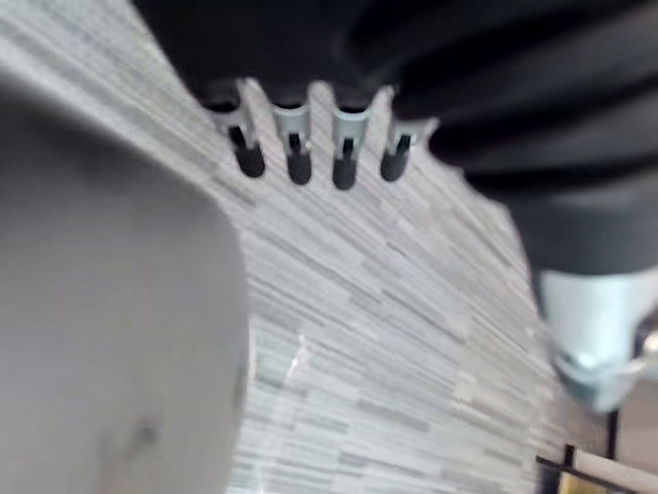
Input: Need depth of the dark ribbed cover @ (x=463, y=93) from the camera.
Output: 9 cm
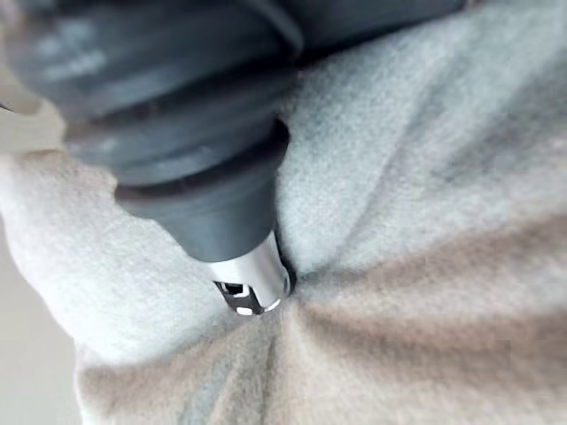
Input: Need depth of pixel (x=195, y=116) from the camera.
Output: 6 cm
